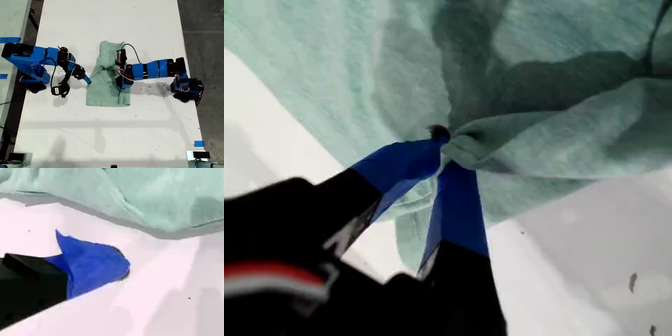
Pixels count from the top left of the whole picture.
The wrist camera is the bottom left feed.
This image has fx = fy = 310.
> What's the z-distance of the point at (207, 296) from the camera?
It's about 5.0 inches away.
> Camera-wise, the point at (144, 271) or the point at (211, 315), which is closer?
The point at (211, 315) is nearer.
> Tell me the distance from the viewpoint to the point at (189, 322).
The depth is 5.0 inches.
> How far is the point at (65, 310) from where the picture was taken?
It's about 7.2 inches away.
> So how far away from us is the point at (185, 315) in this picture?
5.1 inches.
